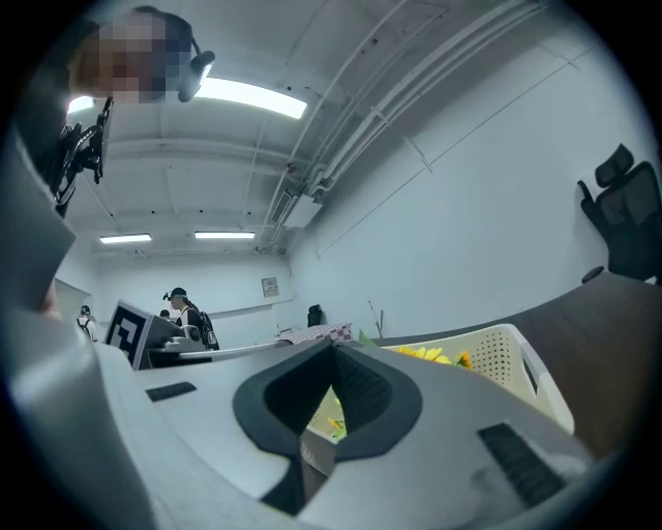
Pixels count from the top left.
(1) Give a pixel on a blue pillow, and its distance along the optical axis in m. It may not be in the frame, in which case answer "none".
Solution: none
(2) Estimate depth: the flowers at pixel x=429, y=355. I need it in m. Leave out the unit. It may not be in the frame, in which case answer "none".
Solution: 0.19
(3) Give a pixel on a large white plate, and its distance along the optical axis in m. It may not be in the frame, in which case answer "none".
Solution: none
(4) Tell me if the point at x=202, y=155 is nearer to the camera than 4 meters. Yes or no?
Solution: yes
